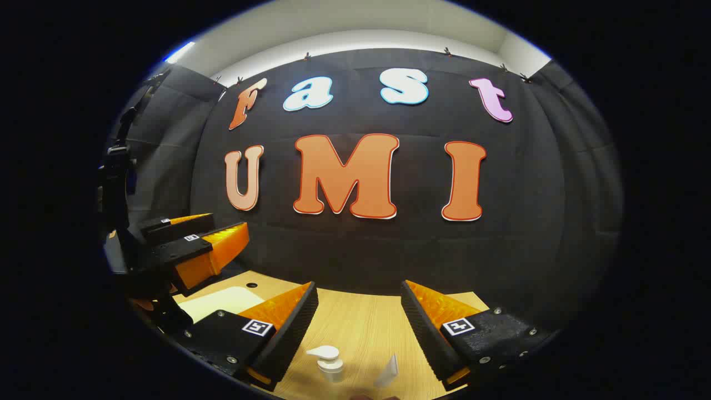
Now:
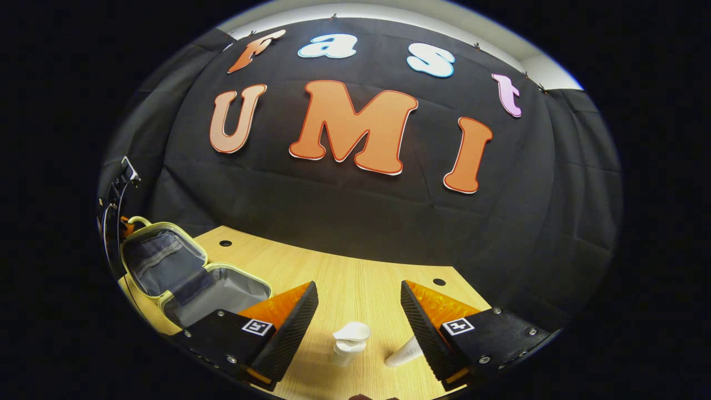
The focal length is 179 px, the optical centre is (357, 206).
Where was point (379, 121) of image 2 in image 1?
[366, 169]
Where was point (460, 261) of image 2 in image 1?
[479, 287]
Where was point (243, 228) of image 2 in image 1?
[267, 272]
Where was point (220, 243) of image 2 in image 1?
[247, 285]
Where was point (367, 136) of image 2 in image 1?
[358, 186]
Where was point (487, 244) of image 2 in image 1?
[505, 265]
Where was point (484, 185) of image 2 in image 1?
[488, 207]
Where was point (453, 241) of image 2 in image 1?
[466, 269]
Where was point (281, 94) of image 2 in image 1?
[277, 152]
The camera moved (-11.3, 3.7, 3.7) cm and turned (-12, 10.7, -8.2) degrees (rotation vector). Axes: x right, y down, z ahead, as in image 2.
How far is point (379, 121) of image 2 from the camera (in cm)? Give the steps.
In image 1: (366, 169)
Lens distortion: too large to triangulate
Depth ≈ 48.5 cm
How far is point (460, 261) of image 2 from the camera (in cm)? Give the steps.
In image 1: (479, 287)
Lens distortion: too large to triangulate
Depth ≈ 66.5 cm
